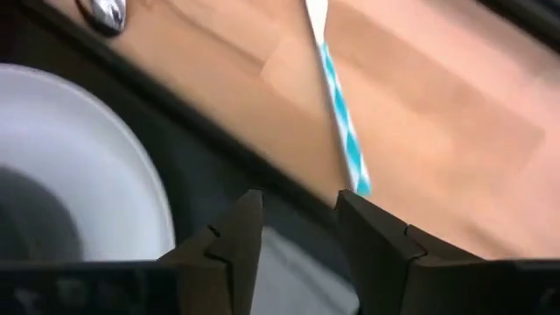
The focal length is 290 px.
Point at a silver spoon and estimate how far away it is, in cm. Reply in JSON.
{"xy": [103, 14], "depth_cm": 21.9}
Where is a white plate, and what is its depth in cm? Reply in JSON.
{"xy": [71, 147], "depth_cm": 22.3}
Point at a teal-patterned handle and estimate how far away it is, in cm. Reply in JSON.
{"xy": [346, 131], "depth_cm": 21.5}
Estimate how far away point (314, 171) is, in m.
0.223
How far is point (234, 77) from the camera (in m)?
0.224
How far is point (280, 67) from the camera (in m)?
0.222
